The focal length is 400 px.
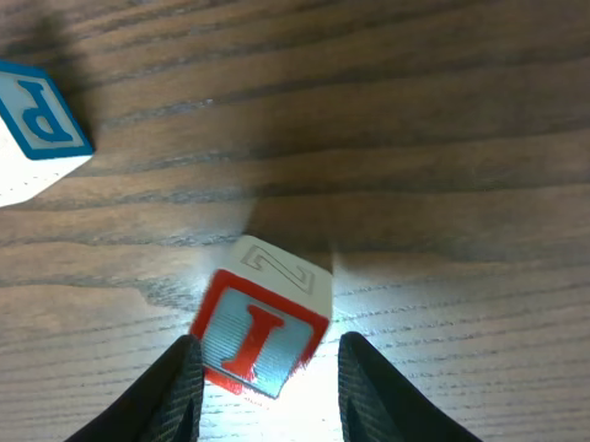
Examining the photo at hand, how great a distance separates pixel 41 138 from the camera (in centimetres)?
9.9

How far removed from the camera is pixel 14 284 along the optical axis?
0.132m

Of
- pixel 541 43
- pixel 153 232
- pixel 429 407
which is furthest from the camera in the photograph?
pixel 153 232

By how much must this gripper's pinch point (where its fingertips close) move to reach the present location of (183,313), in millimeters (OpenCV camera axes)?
(-29, -4, 34)

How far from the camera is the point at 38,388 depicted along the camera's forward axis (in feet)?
0.461

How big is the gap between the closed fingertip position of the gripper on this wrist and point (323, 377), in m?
0.041

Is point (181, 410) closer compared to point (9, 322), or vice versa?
point (181, 410)

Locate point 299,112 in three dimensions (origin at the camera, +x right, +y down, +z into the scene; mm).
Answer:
(1, -30, 112)

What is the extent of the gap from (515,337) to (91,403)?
143 mm

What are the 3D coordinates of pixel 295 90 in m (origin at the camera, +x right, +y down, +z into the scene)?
(0.000, -0.036, 0.110)

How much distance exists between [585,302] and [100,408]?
0.160 meters

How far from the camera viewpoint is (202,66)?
0.111 meters

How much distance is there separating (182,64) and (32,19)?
0.049 meters

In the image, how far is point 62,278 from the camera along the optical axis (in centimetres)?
13.0

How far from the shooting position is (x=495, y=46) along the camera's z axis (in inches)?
4.09

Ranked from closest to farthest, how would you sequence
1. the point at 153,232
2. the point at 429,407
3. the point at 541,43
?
the point at 429,407, the point at 541,43, the point at 153,232

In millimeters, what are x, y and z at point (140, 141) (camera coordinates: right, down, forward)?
(-47, -24, 117)

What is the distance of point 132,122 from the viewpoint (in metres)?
0.116

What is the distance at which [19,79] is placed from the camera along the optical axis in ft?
0.331

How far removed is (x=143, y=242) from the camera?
124mm

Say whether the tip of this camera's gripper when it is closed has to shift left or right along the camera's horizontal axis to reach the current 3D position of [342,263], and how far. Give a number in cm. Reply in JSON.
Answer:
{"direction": "right", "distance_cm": 2.1}

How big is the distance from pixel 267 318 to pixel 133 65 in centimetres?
8.2

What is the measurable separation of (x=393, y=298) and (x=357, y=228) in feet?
0.079

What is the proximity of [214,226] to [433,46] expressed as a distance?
0.256 feet

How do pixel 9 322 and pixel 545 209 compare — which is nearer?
pixel 545 209

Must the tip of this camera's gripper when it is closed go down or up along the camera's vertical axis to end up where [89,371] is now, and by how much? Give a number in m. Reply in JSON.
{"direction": "down", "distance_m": 0.019}

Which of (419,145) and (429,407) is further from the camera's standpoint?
(419,145)
